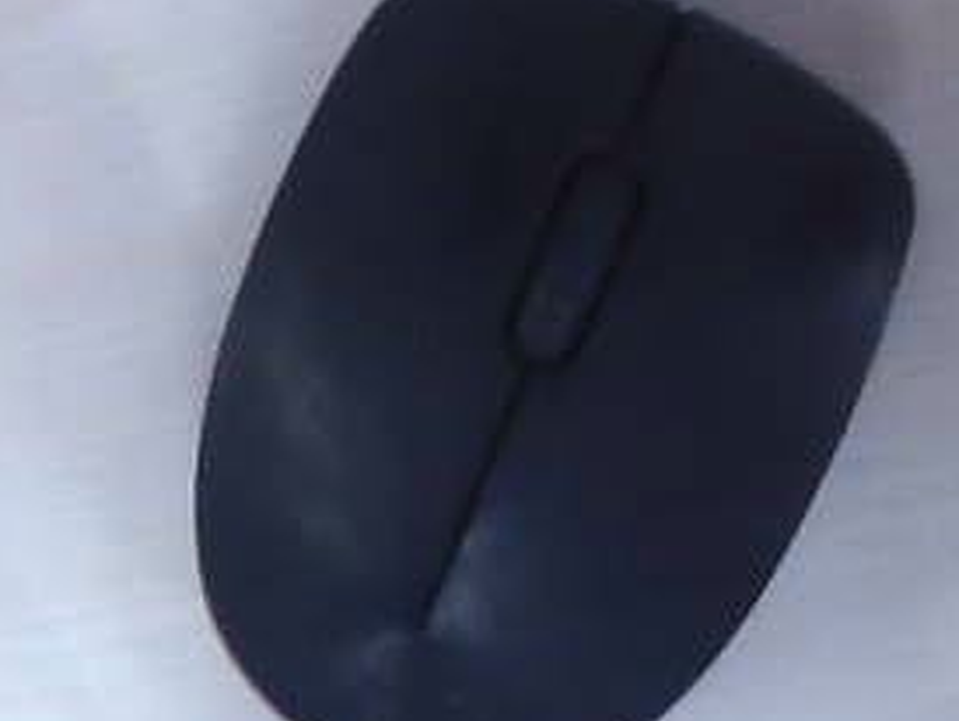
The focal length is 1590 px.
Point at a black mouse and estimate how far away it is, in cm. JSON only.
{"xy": [568, 281], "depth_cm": 15.1}
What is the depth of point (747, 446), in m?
0.156
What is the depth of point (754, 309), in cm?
15.2
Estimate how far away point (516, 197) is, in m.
0.152
